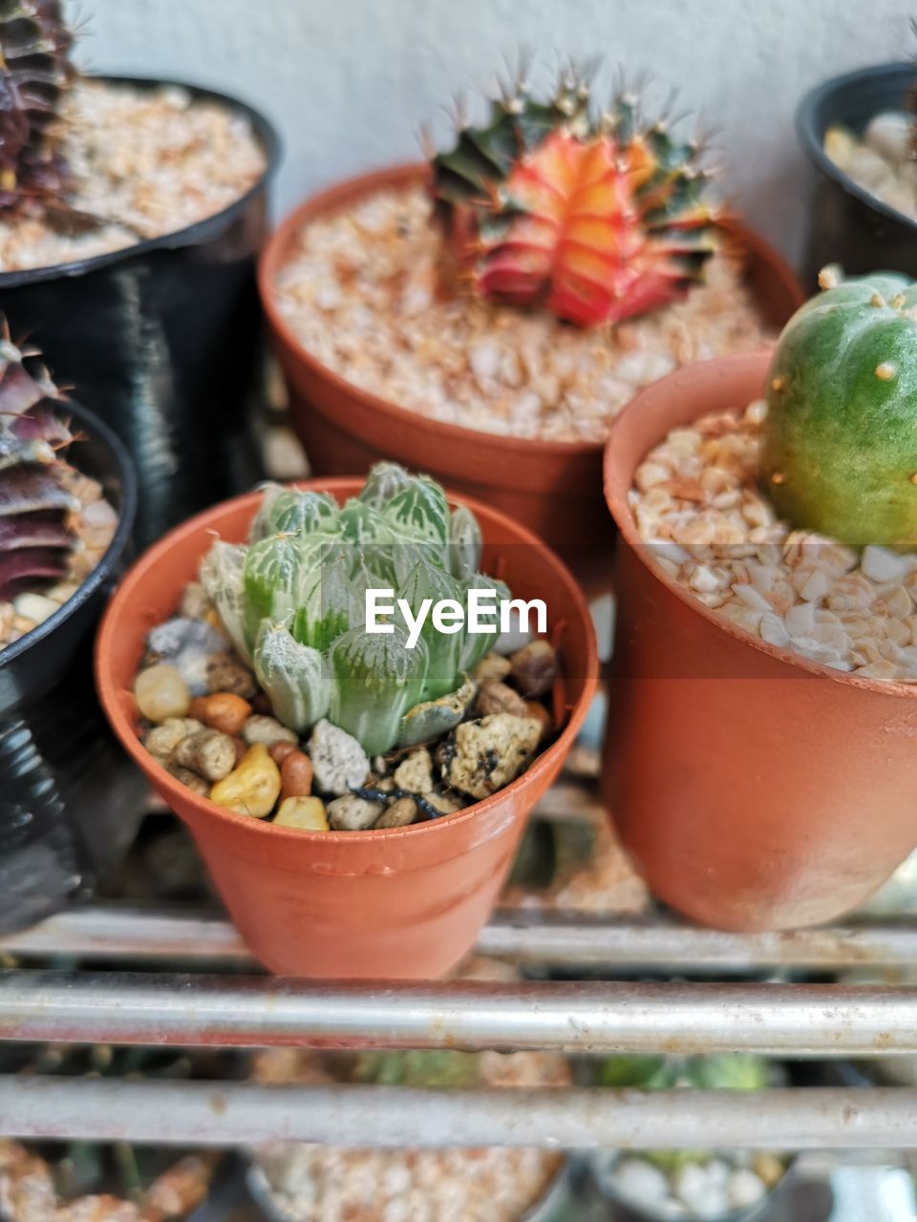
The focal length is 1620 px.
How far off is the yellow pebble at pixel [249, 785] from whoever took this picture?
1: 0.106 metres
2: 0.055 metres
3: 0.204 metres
3: 0.204 metres
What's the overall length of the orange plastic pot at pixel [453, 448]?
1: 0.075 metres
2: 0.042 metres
1: 0.075 metres
